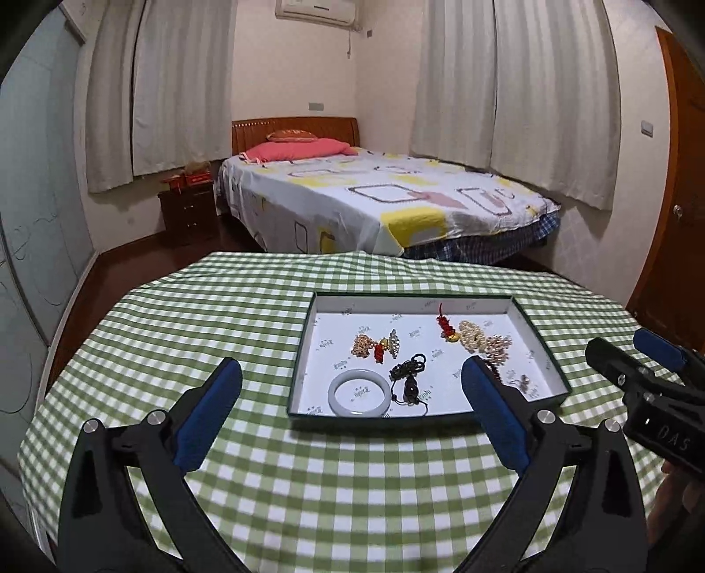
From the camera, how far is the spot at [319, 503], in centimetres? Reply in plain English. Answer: The camera sees the spot at [319, 503] at a depth of 18.1cm.
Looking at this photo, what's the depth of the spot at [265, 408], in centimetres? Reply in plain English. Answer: In this image, the depth of the spot at [265, 408] is roughly 26.8cm.
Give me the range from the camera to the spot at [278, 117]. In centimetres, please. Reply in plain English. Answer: Looking through the camera, the spot at [278, 117] is about 215.7cm away.
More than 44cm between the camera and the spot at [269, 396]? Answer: Nope
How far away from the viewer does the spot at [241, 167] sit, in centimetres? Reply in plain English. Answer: The spot at [241, 167] has a depth from the camera of 164.4cm.
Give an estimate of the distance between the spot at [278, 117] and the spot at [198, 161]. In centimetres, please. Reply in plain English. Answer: The actual distance between the spot at [278, 117] and the spot at [198, 161] is close to 85.2cm.
